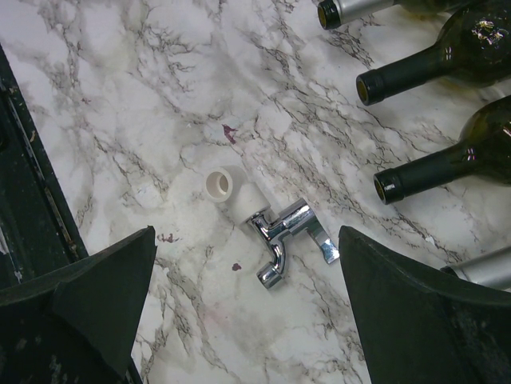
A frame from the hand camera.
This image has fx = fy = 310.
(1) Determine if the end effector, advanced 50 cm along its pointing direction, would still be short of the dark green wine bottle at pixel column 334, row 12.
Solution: No.
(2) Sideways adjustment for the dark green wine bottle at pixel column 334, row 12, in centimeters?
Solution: Right: 8.1 cm.
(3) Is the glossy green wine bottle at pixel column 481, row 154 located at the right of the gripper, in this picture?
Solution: Yes.
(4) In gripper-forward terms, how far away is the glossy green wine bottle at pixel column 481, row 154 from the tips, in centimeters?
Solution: 10.1 cm.
